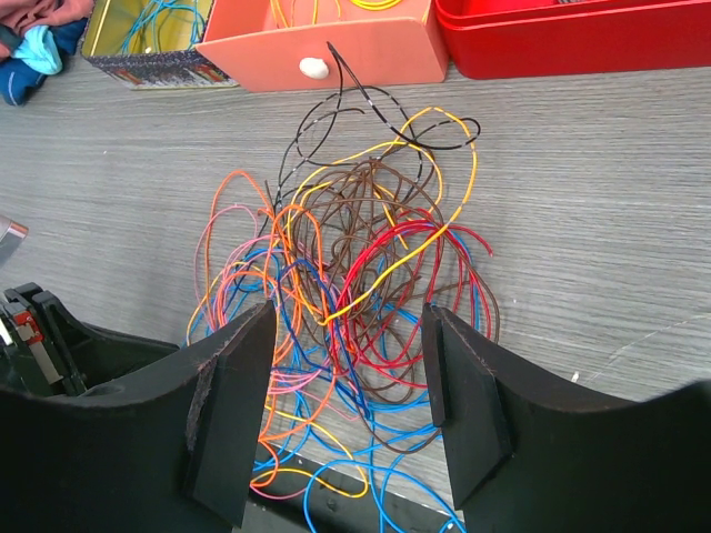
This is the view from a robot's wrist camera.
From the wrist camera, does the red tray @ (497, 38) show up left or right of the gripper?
right

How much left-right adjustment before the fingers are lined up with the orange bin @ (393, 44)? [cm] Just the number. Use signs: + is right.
+2.5

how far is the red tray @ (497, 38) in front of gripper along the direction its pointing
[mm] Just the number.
184

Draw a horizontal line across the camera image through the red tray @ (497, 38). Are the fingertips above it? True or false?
False.

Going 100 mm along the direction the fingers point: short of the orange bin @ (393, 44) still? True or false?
True.

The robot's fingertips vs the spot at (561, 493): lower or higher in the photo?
Higher.

